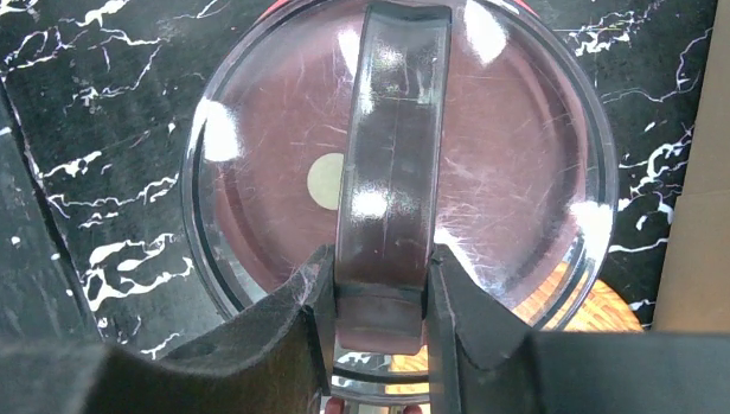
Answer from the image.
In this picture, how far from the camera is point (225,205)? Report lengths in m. 0.176 m.
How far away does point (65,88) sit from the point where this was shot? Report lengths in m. 0.378 m.
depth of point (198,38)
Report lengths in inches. 14.7 in.
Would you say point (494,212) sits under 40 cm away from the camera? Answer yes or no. Yes.
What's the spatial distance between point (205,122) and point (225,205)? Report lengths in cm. 2.8 cm.
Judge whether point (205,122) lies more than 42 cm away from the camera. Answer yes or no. No.
